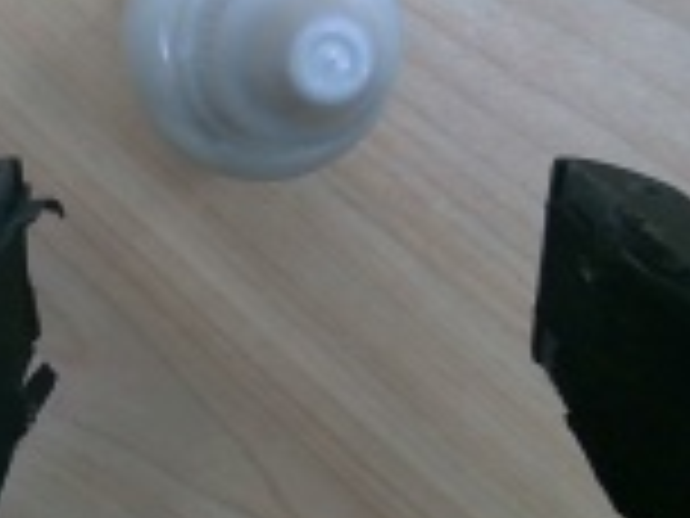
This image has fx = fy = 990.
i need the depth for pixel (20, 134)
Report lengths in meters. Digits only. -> 0.147
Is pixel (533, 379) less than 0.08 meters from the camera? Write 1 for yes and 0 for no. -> 0
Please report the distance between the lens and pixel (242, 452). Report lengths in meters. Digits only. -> 0.169
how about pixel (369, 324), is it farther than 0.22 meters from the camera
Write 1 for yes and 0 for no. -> 0
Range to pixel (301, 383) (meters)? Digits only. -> 0.168
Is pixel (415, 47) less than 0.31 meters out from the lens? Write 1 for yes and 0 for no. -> 1
